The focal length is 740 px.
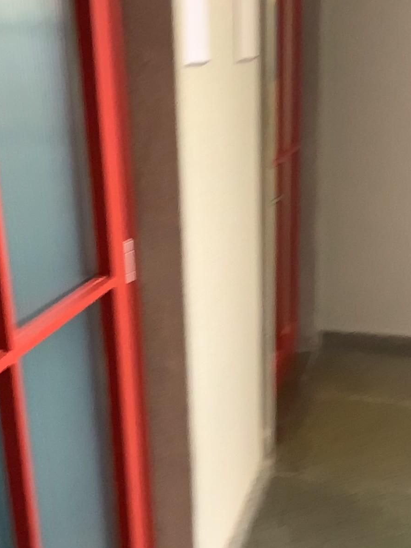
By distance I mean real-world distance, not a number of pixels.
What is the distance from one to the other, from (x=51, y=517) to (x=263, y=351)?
133cm

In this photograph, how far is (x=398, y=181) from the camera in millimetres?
3756

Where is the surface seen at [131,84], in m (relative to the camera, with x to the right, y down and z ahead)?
(-0.15, -0.39, 1.53)

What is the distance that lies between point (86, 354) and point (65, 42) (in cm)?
65

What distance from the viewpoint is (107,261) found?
151 cm

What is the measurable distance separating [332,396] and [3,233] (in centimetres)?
225

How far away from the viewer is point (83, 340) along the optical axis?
1.63 m

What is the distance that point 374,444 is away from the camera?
118 inches

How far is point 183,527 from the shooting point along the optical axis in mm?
1808

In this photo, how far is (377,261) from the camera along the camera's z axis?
153 inches

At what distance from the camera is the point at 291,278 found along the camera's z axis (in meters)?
3.63

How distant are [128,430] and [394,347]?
8.41ft

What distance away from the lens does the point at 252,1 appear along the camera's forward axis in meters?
2.27

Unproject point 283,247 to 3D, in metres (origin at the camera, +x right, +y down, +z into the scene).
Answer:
(0.37, -0.12, 3.47)

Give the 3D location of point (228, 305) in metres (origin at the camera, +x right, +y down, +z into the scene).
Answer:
(0.07, 0.10, 2.23)

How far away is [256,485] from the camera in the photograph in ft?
8.83

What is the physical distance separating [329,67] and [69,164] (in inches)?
101
